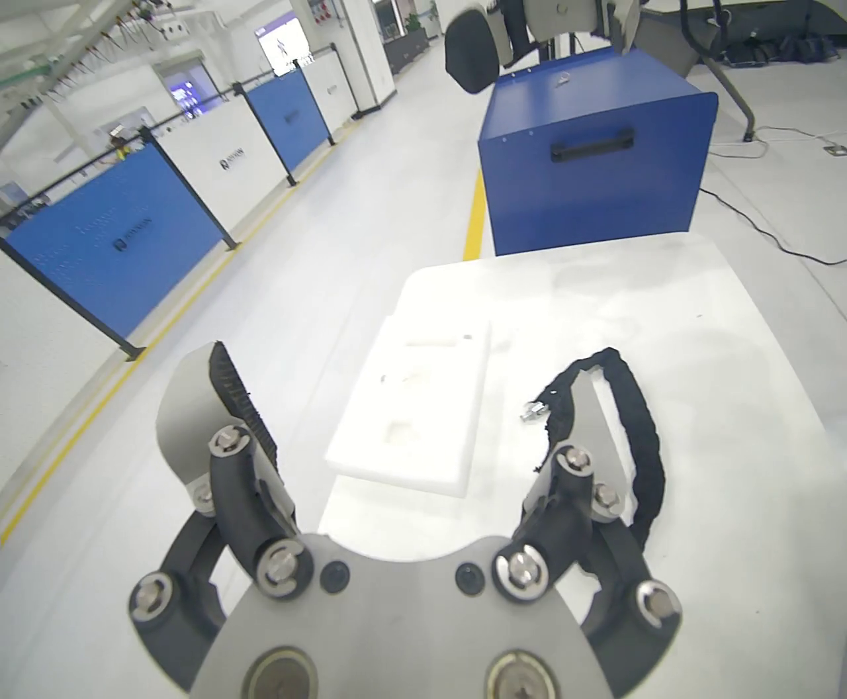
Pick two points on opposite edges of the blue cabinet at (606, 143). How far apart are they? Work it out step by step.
Real size ≈ 40.3 cm
Opposite edges: (481, 161), (710, 130)
Size in pixels = √((710 - 481)² + (161 - 130)²) = 231 px
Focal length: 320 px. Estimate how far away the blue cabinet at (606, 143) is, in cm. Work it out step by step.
Distance from the camera = focal length × real size / size in pixels = 320 × 40.3 / 231 = 55.8 cm
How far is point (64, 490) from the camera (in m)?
1.562
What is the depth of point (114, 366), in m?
2.329
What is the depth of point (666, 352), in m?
0.434
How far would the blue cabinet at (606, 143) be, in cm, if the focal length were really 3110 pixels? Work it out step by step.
Distance from the camera = focal length × real size / size in pixels = 3110 × 40.3 / 231 = 542.6 cm
